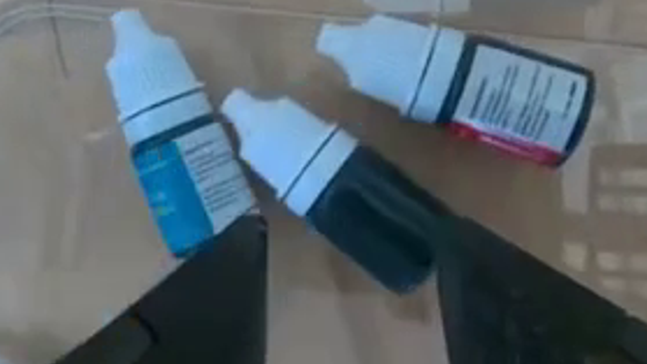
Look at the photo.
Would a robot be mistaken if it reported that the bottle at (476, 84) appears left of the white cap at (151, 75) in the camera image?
Yes.

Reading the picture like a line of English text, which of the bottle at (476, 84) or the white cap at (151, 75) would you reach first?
The white cap.

